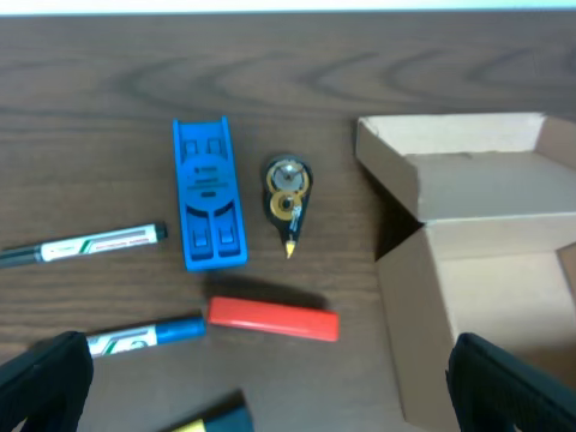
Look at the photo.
Q: How long would a straight line from the point at <229, 291> to the blue-capped marker at <147, 339> be? Reply in plain English.
A: Close to 7.6 cm.
Q: Is there a dark cap in this image? Return a boolean.
A: true
Q: Compute the depth difference, the point at <156, 143> minus the red bar at <273, 318>. Reply in plain English.
A: About 7.8 cm.
